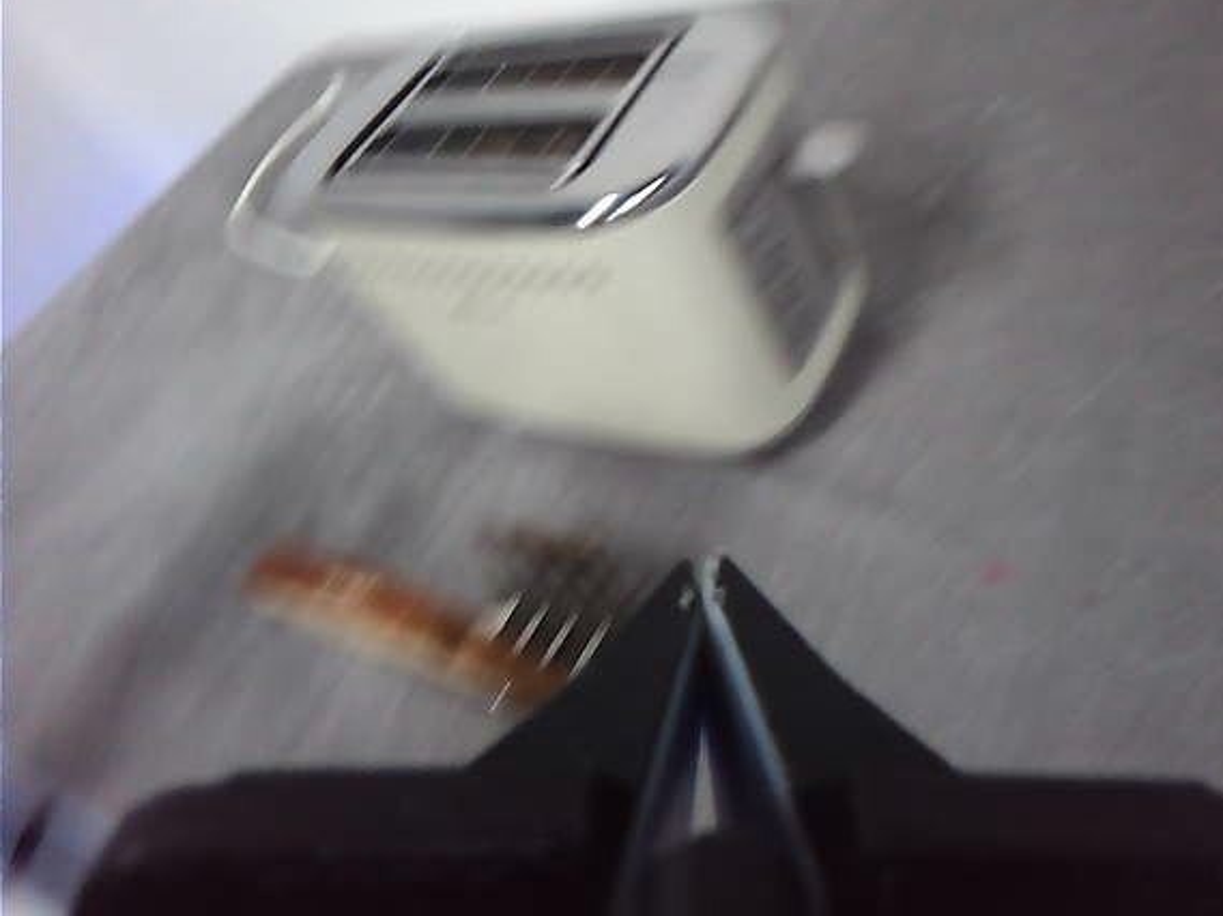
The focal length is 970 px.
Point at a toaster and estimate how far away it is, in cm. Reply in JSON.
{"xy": [585, 218], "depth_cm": 37.3}
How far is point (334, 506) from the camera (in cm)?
58.8
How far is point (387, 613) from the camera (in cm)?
33.8
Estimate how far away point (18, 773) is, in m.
0.535
